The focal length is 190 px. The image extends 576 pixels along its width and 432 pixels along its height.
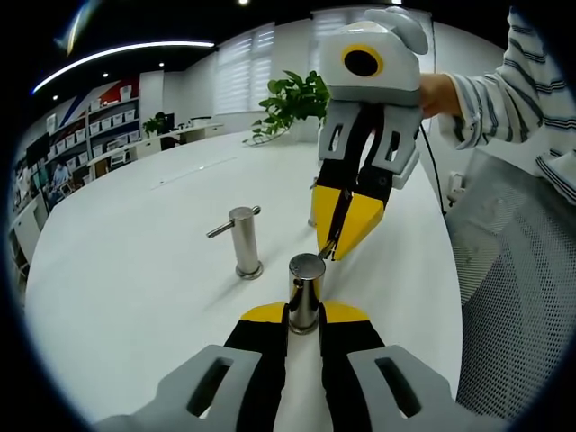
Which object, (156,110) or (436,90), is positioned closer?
(436,90)

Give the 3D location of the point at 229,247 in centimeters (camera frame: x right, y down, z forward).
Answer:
(-8.0, 3.1, 20.1)

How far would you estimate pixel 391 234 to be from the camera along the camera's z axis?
0.240 meters

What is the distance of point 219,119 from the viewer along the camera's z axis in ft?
10.873

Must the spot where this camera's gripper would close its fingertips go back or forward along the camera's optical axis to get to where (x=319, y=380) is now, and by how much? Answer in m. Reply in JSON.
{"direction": "back", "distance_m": 0.023}

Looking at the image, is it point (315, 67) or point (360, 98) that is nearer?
point (360, 98)

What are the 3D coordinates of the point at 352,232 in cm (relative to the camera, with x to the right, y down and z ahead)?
(3.3, 0.8, 11.9)

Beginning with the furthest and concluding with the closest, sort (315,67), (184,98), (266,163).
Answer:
(184,98)
(315,67)
(266,163)

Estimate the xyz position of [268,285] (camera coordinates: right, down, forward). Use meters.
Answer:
(-0.029, 0.059, 0.162)

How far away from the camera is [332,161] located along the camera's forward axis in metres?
0.135

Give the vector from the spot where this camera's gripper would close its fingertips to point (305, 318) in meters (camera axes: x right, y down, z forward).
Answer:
(-0.001, 0.008, 0.001)

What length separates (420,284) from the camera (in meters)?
0.163

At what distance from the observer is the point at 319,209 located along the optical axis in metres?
0.133

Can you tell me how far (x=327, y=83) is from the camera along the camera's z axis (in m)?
0.124

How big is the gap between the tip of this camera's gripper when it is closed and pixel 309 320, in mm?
12

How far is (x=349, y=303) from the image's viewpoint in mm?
149

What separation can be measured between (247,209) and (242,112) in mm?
3589

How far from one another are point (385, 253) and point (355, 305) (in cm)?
8.7

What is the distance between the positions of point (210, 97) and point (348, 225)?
179.20 inches

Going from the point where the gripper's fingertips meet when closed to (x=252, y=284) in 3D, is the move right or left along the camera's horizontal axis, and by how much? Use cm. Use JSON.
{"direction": "left", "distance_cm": 4.7}

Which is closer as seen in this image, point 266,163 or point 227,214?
point 227,214

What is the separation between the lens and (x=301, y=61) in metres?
2.074

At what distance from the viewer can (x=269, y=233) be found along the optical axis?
0.228 meters

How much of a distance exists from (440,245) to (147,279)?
0.371 meters

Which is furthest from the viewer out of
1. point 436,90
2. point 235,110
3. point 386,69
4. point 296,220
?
point 235,110

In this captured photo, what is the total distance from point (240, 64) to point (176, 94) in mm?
2431

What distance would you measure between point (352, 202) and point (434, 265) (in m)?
0.159
